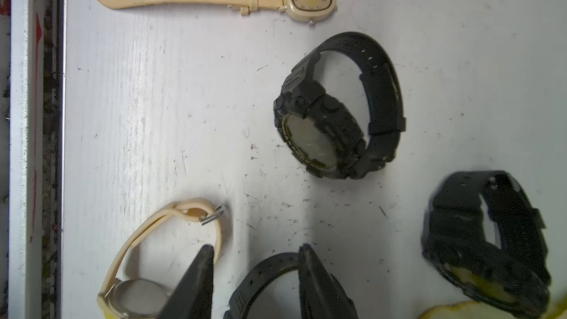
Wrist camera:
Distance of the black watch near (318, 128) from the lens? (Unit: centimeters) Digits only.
11
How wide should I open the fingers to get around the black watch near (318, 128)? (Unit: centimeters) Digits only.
8
